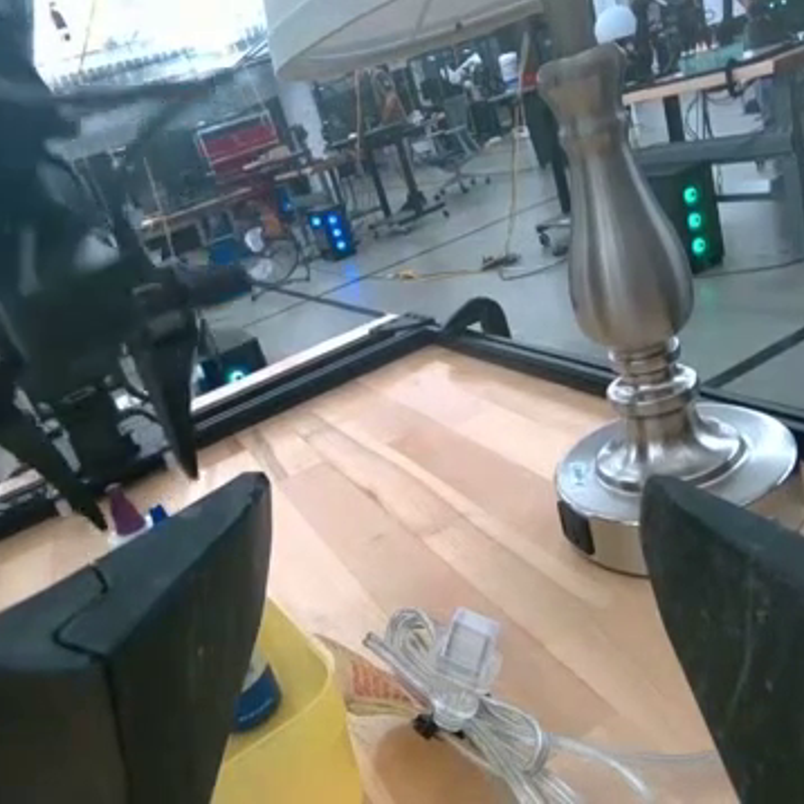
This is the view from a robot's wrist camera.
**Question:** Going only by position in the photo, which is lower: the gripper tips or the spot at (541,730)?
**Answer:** The spot at (541,730).

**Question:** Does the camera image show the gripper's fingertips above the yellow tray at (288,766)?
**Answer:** Yes.

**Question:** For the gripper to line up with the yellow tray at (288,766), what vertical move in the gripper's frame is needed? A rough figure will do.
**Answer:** Down by 0.16 m.

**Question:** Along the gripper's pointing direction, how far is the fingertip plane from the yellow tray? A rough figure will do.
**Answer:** Approx. 0.10 m.

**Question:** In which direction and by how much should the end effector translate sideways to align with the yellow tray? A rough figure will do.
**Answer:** Left by 0.05 m.

